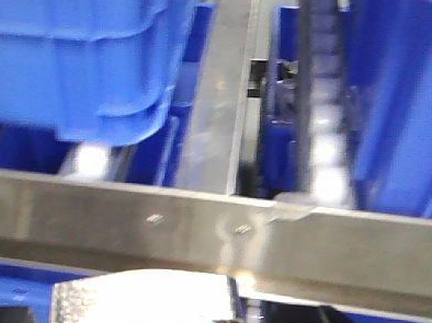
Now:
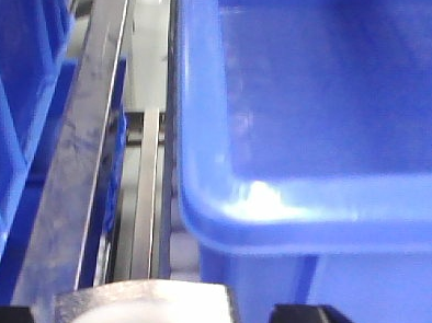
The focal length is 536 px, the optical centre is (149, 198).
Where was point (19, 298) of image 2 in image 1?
[197, 179]
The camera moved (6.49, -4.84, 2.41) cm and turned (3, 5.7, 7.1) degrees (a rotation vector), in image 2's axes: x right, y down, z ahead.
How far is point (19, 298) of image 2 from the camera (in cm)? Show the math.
Match in image 1: (197, 179)
Lens distortion: small
With the camera's turn undone = (197, 179) rotated by (-3, -5.7, -7.1) degrees = (143, 205)
Shift in x = 143 − 19 = 124 px
Pixels from centre = 143 − 149 = -6 px
Depth = (focal length × move right − pixels from centre × move ahead) ÷ shift = (536 × 6.49 − (-6) × 2.41) ÷ 124 = (3478.64 − (-14.46)) ÷ 124 = 3493.1 ÷ 124 = 28.2 cm
